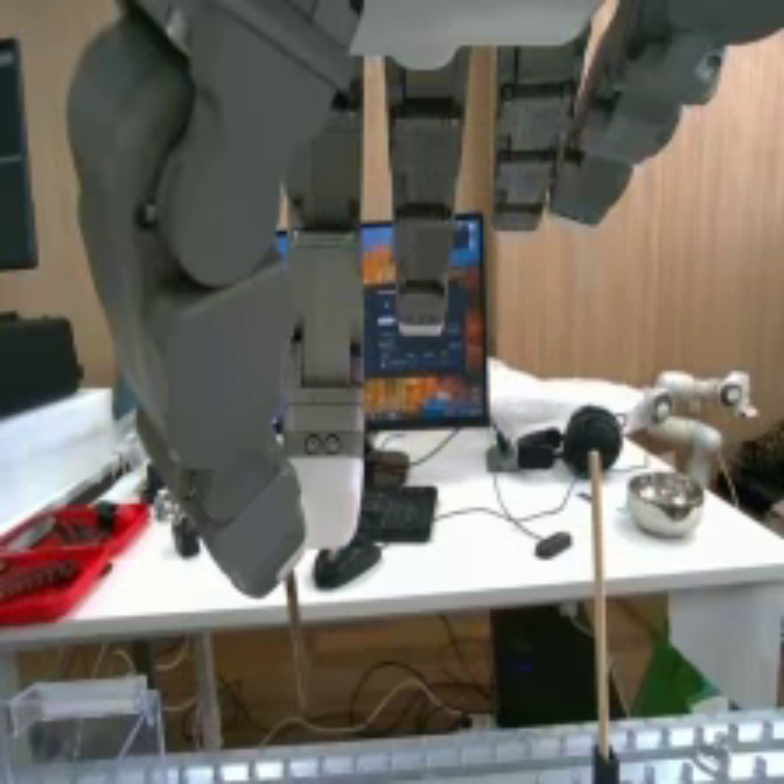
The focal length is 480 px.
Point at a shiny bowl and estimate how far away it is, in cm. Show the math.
Location: (666, 505)
Endpoints: (665, 474), (665, 537)
Apparent size = 537 - 474 = 63 px
Real size ~ 9.6 cm
Distance from the camera = focal length * real size / apparent size = 480 * 9.6 / 63 = 73.1 cm
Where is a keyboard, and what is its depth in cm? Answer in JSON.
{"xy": [390, 516], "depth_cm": 80.9}
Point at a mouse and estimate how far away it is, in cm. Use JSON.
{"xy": [334, 568], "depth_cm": 65.6}
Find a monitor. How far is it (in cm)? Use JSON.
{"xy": [19, 229], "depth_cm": 90.0}
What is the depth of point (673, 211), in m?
2.494
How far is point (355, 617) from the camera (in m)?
0.636
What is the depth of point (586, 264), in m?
2.426
